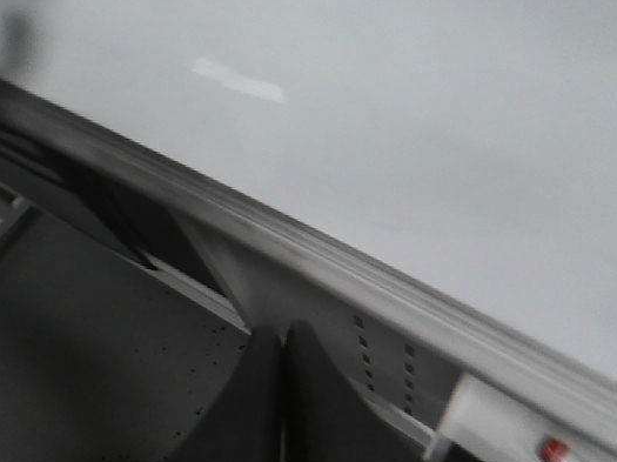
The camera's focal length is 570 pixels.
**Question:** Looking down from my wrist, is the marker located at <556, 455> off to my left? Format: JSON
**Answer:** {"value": false}

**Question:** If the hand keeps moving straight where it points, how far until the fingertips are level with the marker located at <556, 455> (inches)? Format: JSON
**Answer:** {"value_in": 5.5}

